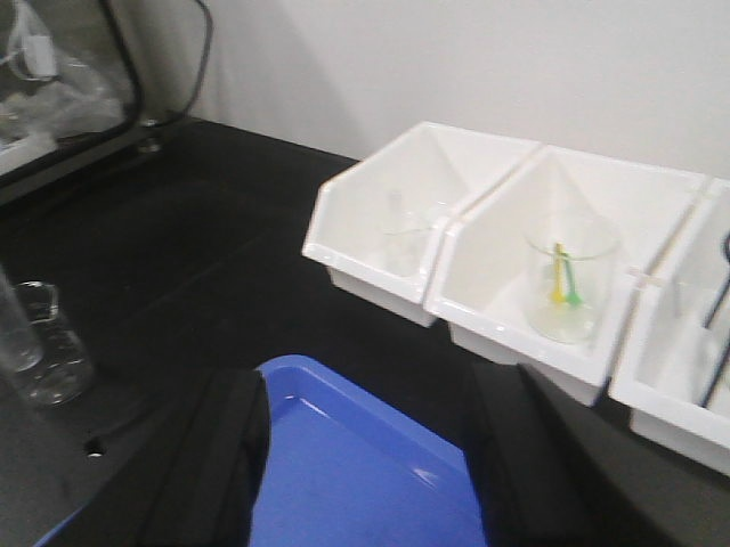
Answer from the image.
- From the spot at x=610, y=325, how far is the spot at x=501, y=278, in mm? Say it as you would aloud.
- one hundred seventy-eight millimetres
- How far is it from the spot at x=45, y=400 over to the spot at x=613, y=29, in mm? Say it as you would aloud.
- six hundred forty-nine millimetres
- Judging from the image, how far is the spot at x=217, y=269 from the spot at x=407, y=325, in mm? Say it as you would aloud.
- two hundred sixty-three millimetres
